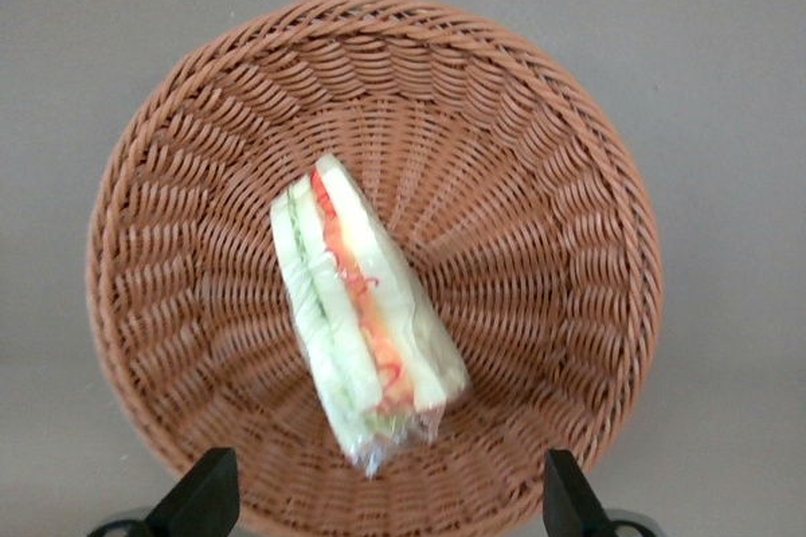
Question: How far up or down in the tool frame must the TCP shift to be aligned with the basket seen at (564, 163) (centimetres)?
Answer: 9.9 cm up

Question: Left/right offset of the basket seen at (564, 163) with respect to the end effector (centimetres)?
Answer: 8.0 cm right

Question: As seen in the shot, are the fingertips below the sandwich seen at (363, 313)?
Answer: yes

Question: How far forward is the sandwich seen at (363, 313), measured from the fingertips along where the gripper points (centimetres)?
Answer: 6.1 cm

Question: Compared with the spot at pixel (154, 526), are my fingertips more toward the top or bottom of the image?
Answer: top

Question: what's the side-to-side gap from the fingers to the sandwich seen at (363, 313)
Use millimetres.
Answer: 17 mm left

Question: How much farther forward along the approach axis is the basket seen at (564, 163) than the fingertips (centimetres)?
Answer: 11.9 cm

